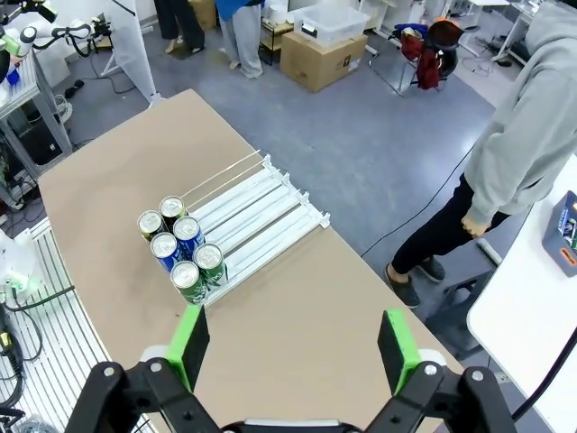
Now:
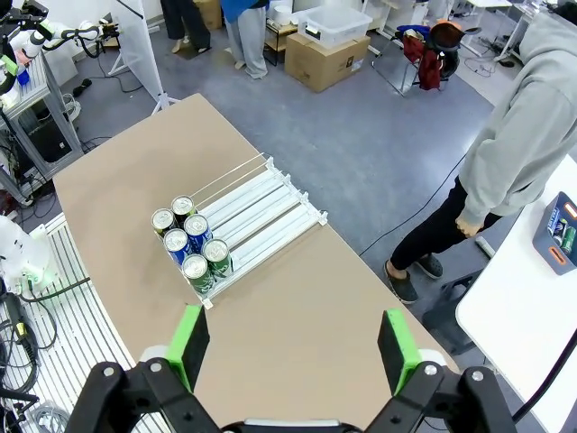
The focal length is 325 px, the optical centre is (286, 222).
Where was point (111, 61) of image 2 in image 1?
[104, 62]
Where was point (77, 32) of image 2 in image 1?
[67, 30]
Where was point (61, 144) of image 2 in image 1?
[52, 146]
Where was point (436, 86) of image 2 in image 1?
[435, 85]
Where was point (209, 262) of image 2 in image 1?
[201, 270]
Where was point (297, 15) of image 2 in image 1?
[292, 14]
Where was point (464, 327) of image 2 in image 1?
[474, 331]
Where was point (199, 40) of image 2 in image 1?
[193, 39]
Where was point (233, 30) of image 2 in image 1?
[227, 28]
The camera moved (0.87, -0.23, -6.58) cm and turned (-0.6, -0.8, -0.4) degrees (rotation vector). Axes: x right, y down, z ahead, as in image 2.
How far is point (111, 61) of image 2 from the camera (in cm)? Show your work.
In image 1: (104, 62)
Lens distortion: too large to triangulate
Depth by eye ≈ 252.0 cm
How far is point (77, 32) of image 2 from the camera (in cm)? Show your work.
In image 1: (67, 30)
Lens distortion: too large to triangulate
Depth by eye ≈ 135.5 cm
